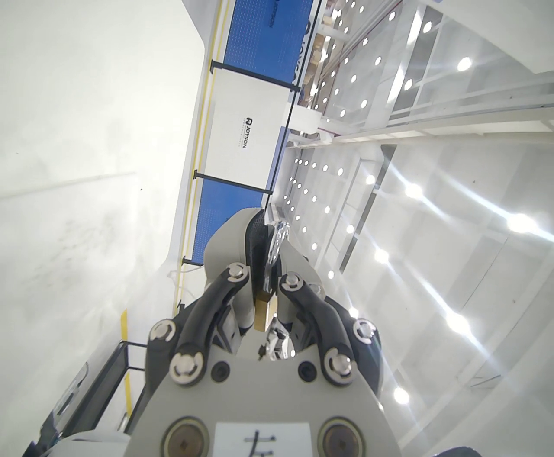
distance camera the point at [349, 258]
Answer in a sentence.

I'd say 30.7 feet.

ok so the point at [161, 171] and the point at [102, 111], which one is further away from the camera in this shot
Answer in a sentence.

It would be the point at [161, 171].

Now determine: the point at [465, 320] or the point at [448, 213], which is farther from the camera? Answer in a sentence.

The point at [448, 213] is farther.

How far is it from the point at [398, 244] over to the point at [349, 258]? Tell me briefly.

Looks like 7.6 feet.

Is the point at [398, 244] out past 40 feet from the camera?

nope

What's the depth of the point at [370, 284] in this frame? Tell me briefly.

Approximately 26.9 feet.

